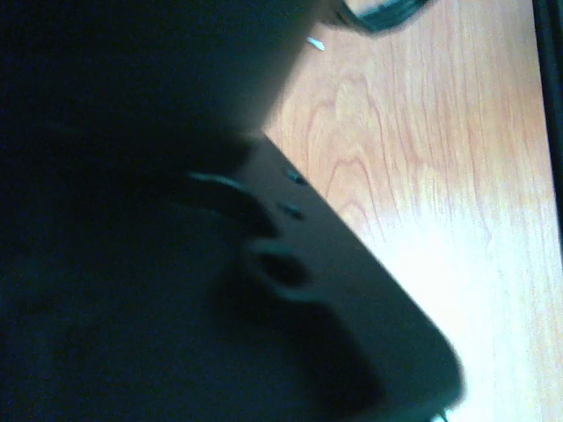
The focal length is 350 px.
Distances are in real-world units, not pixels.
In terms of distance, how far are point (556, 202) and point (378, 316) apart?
259 millimetres

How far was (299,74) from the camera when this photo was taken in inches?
9.06

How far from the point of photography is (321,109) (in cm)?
22.5

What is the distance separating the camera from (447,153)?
0.22 meters

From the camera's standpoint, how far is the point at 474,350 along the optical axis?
0.19m

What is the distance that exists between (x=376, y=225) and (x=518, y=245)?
0.298ft

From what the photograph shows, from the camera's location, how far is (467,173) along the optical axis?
0.728ft

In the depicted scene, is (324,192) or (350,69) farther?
(350,69)

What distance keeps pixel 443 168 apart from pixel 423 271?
0.227 feet

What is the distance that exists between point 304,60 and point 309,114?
41 mm

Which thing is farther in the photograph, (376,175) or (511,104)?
(511,104)

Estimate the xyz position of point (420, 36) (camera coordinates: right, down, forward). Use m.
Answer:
(0.103, -0.128, 0.246)

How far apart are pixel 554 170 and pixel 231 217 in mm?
275

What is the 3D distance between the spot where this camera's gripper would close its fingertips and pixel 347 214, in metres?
0.12

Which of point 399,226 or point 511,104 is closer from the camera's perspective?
point 399,226

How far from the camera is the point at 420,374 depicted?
26 millimetres

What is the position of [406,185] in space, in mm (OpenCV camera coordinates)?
(81, -18, 217)

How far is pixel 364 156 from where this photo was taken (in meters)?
0.22

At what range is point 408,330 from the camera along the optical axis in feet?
0.10

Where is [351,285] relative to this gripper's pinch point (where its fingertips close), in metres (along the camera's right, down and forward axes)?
(0.006, -0.028, -0.064)

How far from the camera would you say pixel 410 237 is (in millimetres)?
208

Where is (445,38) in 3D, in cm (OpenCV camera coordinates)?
(12.2, -12.7, 24.7)

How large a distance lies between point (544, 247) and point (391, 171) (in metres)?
0.11

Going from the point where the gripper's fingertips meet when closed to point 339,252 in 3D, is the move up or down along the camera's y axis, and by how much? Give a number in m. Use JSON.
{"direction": "up", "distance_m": 0.030}

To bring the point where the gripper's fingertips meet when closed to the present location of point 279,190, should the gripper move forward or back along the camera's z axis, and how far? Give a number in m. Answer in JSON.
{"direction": "back", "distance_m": 0.054}
